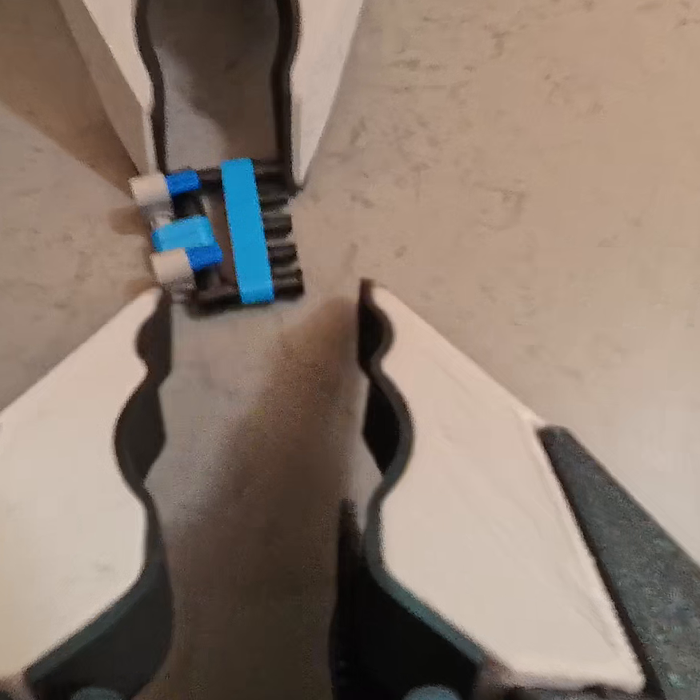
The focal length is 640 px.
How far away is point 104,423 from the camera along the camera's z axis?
0.293ft

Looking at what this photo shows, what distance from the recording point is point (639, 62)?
19.0 centimetres

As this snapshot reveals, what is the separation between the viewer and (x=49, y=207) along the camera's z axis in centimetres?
16.3

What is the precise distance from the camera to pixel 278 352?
0.157 meters

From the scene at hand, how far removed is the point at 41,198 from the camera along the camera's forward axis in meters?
0.164

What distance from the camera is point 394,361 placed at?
108 mm

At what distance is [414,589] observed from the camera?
0.071 metres

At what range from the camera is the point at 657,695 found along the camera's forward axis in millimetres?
64
